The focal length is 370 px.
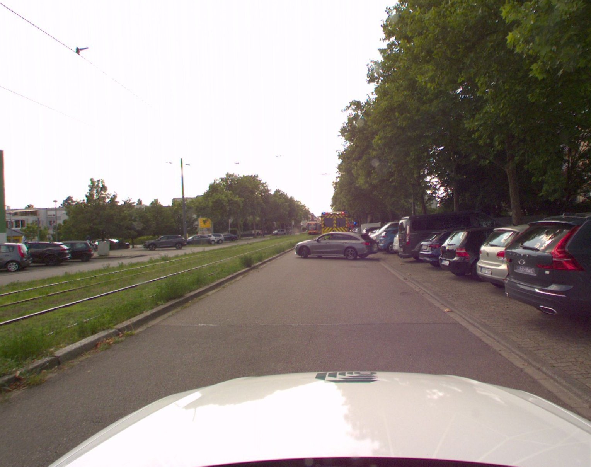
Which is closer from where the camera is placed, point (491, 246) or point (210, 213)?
point (491, 246)

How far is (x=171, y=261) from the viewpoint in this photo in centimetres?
2082

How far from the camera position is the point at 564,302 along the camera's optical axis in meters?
4.42

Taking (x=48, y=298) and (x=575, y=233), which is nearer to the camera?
(x=575, y=233)

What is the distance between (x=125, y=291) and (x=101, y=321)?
15.7ft

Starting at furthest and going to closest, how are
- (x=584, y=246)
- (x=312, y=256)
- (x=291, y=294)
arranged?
(x=312, y=256)
(x=291, y=294)
(x=584, y=246)

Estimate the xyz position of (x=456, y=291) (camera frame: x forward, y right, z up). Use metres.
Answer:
(8.30, 3.76, -1.33)

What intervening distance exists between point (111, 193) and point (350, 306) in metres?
44.6

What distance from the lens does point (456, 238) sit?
35.5ft

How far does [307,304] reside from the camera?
25.7ft

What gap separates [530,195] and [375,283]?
949 inches

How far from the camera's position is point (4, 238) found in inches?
1438

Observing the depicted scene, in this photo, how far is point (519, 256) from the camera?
16.8 feet

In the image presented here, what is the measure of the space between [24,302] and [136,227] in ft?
139

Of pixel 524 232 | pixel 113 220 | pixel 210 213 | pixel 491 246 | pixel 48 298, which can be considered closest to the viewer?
pixel 524 232

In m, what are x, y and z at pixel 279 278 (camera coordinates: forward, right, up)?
(12.18, -0.43, -1.41)

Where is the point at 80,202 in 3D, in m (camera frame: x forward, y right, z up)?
(43.19, -22.46, 3.27)

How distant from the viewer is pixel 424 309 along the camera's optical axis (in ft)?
23.0

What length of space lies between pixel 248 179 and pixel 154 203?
23.2 meters

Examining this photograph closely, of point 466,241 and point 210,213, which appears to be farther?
point 210,213

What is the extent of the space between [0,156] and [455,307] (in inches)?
1648

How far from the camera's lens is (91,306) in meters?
8.61

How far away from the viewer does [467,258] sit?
9621 mm
